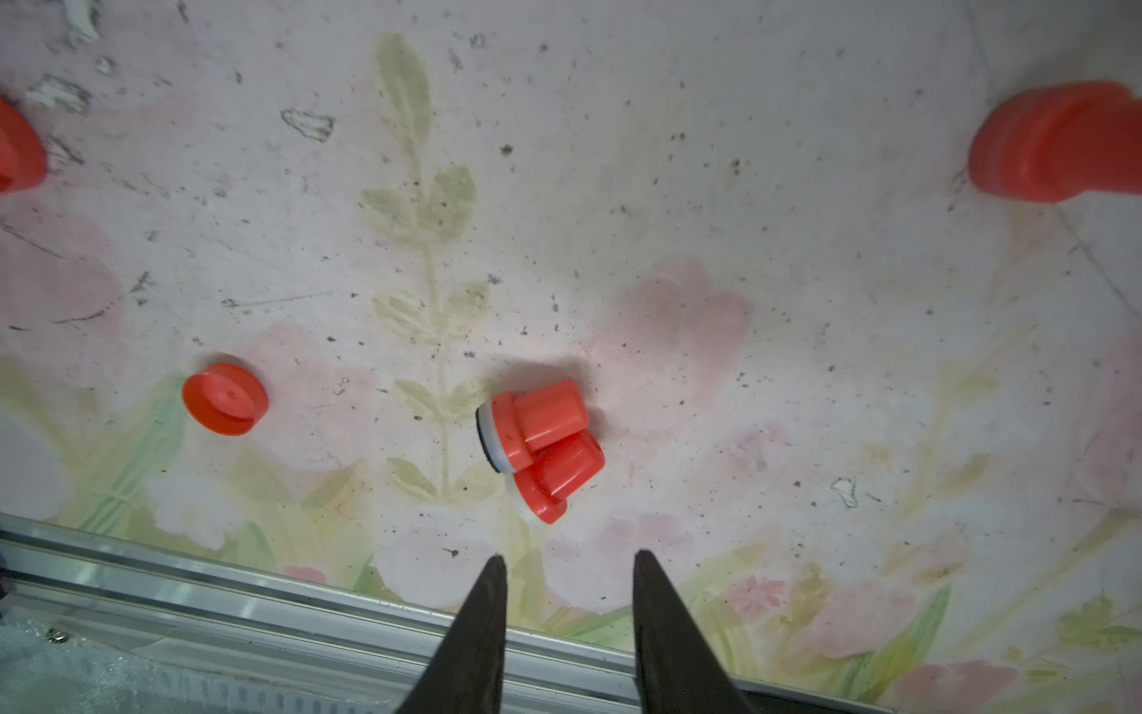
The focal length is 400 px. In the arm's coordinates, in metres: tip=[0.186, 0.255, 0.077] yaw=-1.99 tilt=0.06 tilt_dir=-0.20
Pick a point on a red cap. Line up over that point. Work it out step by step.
Red cap: at (223, 392)
Spot straight below the gripper: (570, 440)
Offset right in the picture ~ -0.134 m
Offset up in the picture ~ 0.009 m
Picture right, in the arm's axes = (cos(yaw), sin(yaw)) = (cos(-1.99), sin(-1.99)) = (-0.407, -0.913)
Picture up, in the arm's axes = (-sin(yaw), cos(yaw)) = (0.913, -0.407)
Move = offset right * picture right + offset up * picture up = -0.134 * (-0.407, -0.913) + 0.009 * (0.913, -0.407) = (0.063, 0.119) m
Target = tip + move = (0.186, 0.255) + (0.063, 0.119) = (0.249, 0.374) m
Distance to move = sqrt(0.063**2 + 0.119**2) = 0.135 m
Lined up before the move (within 0.02 m)? 0.135 >= 0.02, so no
